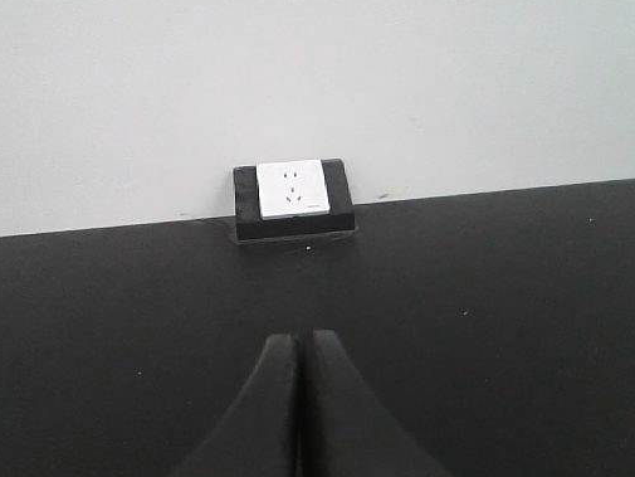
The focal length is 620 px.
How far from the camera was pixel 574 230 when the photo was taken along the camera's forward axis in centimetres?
72.5

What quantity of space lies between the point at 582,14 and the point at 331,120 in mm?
339

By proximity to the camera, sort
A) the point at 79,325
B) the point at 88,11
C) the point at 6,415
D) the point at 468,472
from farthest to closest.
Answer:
the point at 88,11, the point at 79,325, the point at 6,415, the point at 468,472

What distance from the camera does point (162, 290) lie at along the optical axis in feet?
2.089

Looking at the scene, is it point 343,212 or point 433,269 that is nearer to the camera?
point 433,269

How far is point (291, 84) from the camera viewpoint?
767 millimetres

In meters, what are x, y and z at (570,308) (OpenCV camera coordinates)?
(0.227, 0.063, 0.570)

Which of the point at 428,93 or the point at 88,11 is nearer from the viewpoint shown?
the point at 88,11

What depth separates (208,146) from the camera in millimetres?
785

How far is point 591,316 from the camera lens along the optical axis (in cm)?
55.4

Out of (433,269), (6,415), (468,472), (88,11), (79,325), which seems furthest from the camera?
(88,11)

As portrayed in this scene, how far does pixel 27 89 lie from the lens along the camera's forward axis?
72.7cm

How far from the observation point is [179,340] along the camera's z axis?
1.798ft

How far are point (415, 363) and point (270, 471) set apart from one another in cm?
44.4

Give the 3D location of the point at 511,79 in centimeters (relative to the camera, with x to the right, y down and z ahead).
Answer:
(24.9, -20.5, 80.3)

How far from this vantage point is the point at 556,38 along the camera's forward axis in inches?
31.04

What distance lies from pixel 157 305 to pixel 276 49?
0.344m

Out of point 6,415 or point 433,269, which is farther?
point 433,269

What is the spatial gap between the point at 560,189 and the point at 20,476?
727 mm

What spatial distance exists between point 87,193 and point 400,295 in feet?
1.420

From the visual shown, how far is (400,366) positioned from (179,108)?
0.442 meters

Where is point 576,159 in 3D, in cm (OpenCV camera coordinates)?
(35.5, -10.9, 86.1)

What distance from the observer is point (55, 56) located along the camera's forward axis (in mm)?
715
